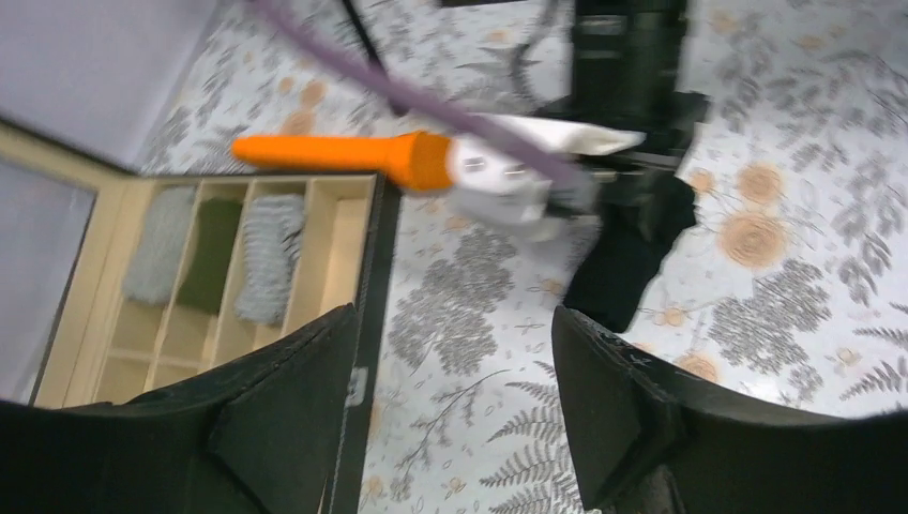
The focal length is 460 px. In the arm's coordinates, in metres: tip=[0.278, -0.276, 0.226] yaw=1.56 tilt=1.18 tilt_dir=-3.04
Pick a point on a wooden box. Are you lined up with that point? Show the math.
Wooden box: pixel (342, 257)
Where the gripper would land if lowered straight down: (528, 366)
Gap right in the picture: about -0.160 m
Gap up in the picture: about 0.096 m
Picture right, in the arm's axes = (cos(yaw), sin(yaw)) = (cos(1.56), sin(1.56)) = (0.011, 1.000)
Picture up, in the arm's axes = (-sin(yaw), cos(yaw)) = (-1.000, 0.011)
Move = gap right * picture right + gap up * picture up = -0.160 * (0.011, 1.000) + 0.096 * (-1.000, 0.011) = (-0.098, -0.159) m
Goal = tip + move = (0.278, -0.276) + (-0.098, -0.159) = (0.180, -0.435) m
Distance to move = sqrt((-0.098)^2 + (-0.159)^2) = 0.187 m
Lined up (within 0.02 m)? 0.187 >= 0.02, so no
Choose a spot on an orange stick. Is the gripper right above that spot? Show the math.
Orange stick: pixel (332, 155)
Where the gripper would land if lowered straight down: (528, 366)
Gap right in the picture: about -0.158 m
Gap up in the picture: about 0.178 m
Picture right, in the arm's axes = (cos(yaw), sin(yaw)) = (cos(1.56), sin(1.56)) = (0.011, 1.000)
Picture up, in the arm's axes = (-sin(yaw), cos(yaw)) = (-1.000, 0.011)
Move = gap right * picture right + gap up * picture up = -0.158 * (0.011, 1.000) + 0.178 * (-1.000, 0.011) = (-0.180, -0.156) m
Goal = tip + move = (0.278, -0.276) + (-0.180, -0.156) = (0.098, -0.432) m
Distance to move = sqrt((-0.180)^2 + (-0.156)^2) = 0.238 m
Lined up (within 0.02 m)? 0.238 >= 0.02, so no
